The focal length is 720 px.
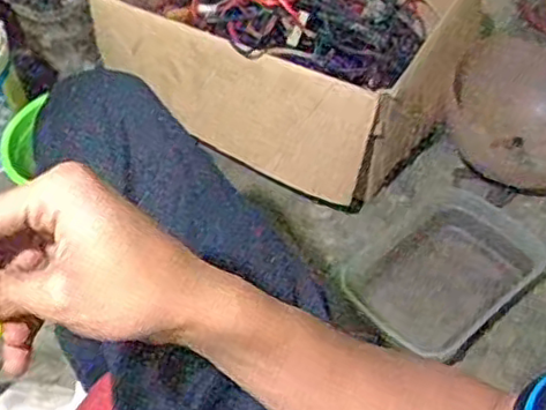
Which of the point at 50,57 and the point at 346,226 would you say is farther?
the point at 50,57

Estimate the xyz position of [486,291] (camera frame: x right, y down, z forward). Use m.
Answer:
(0.280, 0.113, 0.945)

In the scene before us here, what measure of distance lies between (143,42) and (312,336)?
76.8 centimetres

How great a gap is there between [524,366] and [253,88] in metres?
0.490

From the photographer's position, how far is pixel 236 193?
104.5 centimetres

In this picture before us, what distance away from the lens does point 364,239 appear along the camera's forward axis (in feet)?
3.340

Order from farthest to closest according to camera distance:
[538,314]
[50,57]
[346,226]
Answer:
[50,57] → [346,226] → [538,314]

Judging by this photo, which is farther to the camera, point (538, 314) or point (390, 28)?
point (390, 28)

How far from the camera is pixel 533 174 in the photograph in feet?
3.420

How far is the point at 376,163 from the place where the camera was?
3.465 ft

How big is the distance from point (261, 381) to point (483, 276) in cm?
65.0

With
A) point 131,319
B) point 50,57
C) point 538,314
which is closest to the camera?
point 131,319

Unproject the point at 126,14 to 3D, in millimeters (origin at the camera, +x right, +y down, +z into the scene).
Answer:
(-211, -274, 1028)

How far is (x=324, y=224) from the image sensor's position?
1034 mm

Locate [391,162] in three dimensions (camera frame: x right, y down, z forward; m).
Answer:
(0.175, -0.063, 1.058)

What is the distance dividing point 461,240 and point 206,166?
1.230 feet

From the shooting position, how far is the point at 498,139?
3.517ft

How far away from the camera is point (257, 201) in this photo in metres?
1.044

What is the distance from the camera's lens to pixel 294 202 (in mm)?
1041

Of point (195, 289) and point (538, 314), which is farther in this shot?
point (538, 314)

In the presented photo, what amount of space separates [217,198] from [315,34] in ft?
0.892

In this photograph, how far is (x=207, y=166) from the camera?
1047 mm

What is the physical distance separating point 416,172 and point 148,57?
16.98 inches
